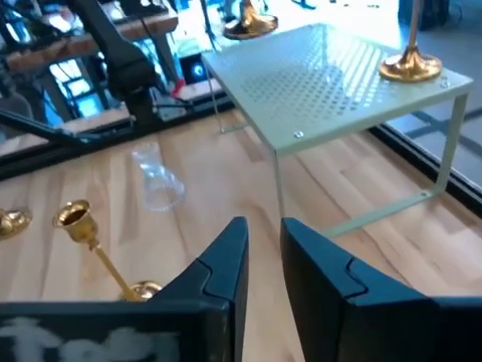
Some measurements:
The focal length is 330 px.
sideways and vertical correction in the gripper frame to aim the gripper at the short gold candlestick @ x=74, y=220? Go 15.4 centimetres to the left and 7.8 centimetres down.
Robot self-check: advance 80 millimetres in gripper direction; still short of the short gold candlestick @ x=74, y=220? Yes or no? Yes
